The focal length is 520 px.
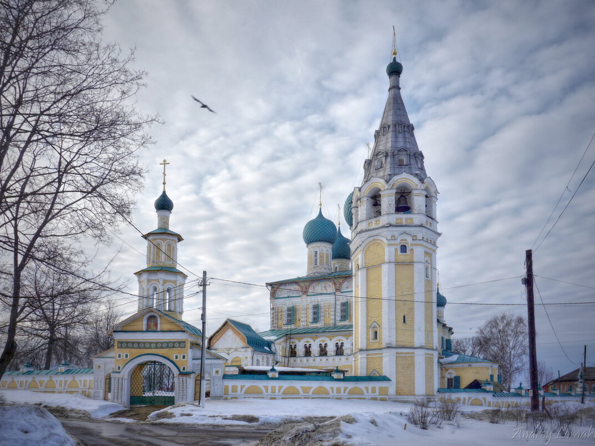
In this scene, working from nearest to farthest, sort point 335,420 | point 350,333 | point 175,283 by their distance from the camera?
point 335,420, point 175,283, point 350,333

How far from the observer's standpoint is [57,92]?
7.41 meters

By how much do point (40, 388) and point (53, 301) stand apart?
19.9 metres

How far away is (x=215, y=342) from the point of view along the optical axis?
31533 mm

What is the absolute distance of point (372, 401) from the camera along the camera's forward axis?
23.6 m

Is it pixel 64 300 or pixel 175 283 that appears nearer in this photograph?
pixel 64 300

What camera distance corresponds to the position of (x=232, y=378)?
22838 mm

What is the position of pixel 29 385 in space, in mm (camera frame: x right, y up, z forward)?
(-12724, -7709, 24746)

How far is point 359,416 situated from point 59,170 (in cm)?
770

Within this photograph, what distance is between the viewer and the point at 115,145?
8.08 meters

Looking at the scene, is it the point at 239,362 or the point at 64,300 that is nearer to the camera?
the point at 64,300

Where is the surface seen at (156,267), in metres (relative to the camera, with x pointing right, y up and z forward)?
(-7.20, -2.27, 26.52)

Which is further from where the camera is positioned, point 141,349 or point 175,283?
point 175,283

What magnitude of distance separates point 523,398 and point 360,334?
814 centimetres

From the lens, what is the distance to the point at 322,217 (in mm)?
40775

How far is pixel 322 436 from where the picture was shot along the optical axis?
9.19 meters

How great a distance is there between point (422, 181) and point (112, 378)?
1782 centimetres

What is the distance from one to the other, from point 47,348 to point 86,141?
12.3 feet

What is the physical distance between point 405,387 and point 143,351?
12242 millimetres

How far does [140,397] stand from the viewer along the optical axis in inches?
861

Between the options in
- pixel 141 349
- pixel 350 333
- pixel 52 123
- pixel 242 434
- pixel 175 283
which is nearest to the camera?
pixel 52 123

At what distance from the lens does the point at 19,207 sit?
7377mm

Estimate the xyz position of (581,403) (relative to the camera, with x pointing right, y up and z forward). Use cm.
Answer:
(1349, -856, 2459)
